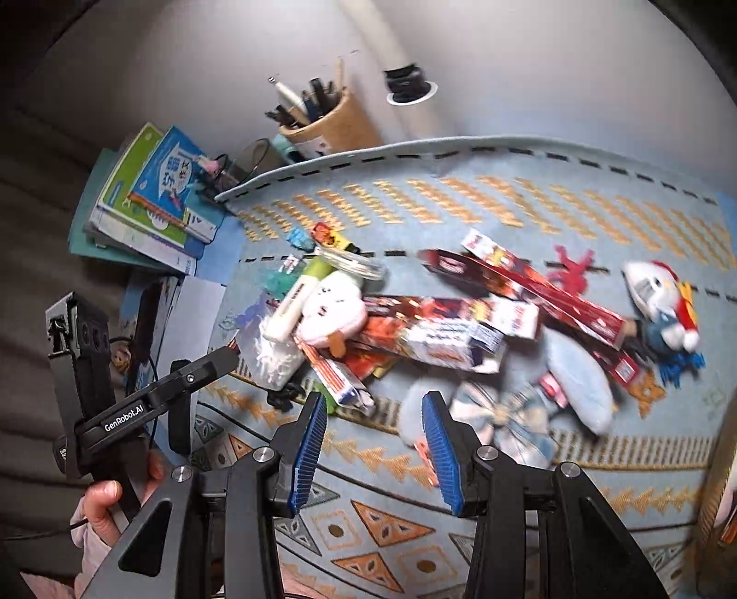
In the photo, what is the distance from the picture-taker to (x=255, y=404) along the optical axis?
12.78 inches

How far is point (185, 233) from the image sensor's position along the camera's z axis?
1.435ft

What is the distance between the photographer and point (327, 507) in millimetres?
251

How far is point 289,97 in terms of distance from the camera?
0.247m

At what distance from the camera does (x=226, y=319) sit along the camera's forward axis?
1.254ft

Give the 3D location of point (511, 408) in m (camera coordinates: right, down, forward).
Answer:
(0.088, 0.052, 0.159)

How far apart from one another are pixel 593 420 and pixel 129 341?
2.747 feet

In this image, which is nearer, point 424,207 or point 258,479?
point 258,479

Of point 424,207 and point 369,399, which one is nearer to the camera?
point 369,399

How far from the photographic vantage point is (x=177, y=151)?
34.5 cm

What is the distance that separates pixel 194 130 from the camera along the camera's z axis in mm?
333

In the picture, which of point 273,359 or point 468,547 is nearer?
point 468,547

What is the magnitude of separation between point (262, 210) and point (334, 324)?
0.912 ft

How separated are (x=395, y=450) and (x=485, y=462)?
185 mm

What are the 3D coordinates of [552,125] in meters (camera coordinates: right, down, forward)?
(0.201, -0.225, 0.208)

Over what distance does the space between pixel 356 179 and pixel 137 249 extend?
398 mm

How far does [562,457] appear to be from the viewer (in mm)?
175

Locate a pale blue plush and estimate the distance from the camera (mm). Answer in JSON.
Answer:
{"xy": [576, 373], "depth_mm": 149}
